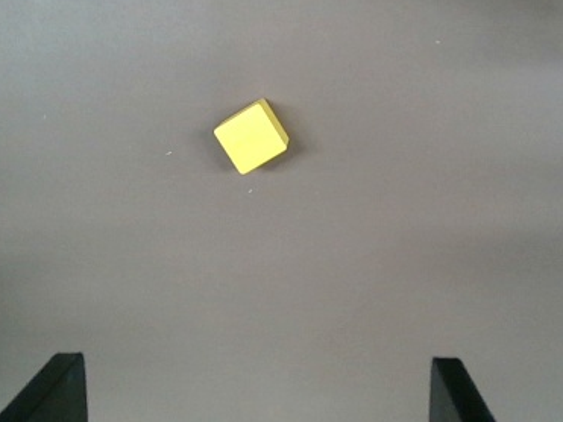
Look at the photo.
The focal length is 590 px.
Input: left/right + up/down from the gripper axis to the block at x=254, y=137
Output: left by 0.029 m / up by 0.036 m
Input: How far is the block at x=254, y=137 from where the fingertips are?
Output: 0.377 m
